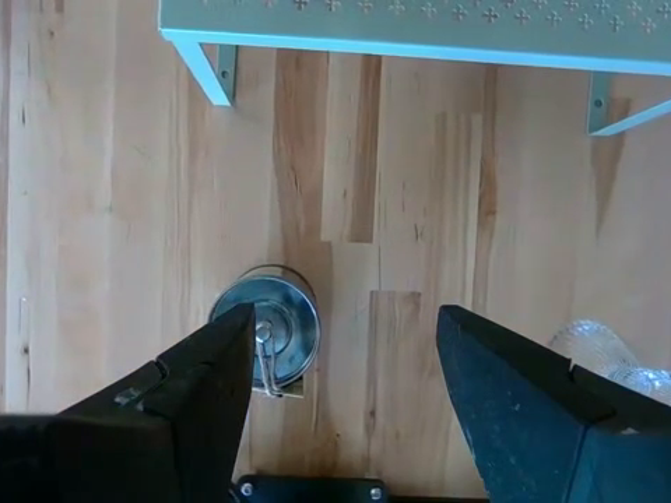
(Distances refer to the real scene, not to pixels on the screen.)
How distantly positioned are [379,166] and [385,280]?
9.7cm

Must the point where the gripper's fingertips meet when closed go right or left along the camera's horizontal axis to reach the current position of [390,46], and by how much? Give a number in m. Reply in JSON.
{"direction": "right", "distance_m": 0.025}

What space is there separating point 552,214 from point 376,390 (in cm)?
21.5

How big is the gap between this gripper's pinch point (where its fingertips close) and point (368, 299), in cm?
28.4

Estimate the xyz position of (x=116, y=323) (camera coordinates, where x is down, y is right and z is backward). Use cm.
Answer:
(6.2, -18.9, -37.7)

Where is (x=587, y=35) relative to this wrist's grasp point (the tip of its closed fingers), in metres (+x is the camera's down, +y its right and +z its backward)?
(-0.131, 0.126, -0.129)

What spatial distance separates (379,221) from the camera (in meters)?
0.390

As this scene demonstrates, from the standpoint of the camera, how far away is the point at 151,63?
37.1cm

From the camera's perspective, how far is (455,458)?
402mm

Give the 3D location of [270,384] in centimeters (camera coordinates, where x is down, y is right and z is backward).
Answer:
(9.0, -4.4, -30.3)

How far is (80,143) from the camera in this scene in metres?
0.369

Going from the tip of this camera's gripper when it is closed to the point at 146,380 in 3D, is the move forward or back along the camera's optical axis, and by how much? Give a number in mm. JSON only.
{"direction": "back", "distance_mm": 42}

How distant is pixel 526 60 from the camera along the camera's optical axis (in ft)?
0.800

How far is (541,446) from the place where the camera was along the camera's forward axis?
0.069 m

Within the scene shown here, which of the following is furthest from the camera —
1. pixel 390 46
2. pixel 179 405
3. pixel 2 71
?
pixel 2 71

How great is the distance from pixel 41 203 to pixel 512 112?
0.409 metres

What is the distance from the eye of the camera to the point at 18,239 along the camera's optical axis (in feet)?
1.209

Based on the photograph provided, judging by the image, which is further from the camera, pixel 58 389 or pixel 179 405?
pixel 58 389

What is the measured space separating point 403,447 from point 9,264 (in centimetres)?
37.7

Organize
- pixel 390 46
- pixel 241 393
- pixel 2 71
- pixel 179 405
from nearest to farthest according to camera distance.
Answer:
pixel 179 405 → pixel 241 393 → pixel 390 46 → pixel 2 71

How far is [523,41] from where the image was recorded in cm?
23.7

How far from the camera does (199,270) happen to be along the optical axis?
0.381m

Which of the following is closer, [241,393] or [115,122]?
[241,393]

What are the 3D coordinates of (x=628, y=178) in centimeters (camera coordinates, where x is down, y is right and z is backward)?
(-6.3, 25.1, -40.3)

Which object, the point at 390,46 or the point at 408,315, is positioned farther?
the point at 408,315

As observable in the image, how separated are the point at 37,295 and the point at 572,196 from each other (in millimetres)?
469

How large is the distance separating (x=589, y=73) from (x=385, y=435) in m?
0.360
